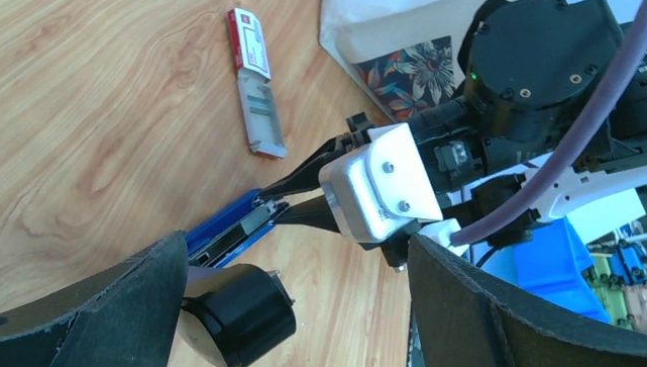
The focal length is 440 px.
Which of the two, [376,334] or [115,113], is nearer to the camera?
[115,113]

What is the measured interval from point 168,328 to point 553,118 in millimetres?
199

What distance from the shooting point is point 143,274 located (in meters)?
0.104

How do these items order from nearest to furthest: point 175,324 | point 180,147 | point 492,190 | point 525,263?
point 175,324, point 180,147, point 492,190, point 525,263

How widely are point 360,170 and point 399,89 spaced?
1.397 ft

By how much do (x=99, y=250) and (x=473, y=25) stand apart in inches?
9.75

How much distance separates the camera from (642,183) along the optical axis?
0.474m

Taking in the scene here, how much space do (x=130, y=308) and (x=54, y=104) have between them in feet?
0.710

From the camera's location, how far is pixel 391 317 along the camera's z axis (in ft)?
1.568

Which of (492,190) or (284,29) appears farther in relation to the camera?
(492,190)

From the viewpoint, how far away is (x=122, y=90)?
302mm

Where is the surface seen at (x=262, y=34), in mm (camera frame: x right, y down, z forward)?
(-63, -152, 445)

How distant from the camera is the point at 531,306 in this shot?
0.089m

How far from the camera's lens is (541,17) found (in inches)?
8.42

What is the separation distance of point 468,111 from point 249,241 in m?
0.175

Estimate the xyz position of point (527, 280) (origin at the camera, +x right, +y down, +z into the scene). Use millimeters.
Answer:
(405, 194, 886)

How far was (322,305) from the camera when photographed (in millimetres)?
393

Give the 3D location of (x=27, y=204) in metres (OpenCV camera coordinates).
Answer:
(-0.160, 0.011, 0.225)

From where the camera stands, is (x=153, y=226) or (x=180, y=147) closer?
(x=153, y=226)

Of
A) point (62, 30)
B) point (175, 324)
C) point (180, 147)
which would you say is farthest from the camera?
point (180, 147)

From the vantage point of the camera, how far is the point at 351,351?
15.87 inches

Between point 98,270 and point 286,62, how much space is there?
325 millimetres

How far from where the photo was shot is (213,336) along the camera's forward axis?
13.6cm
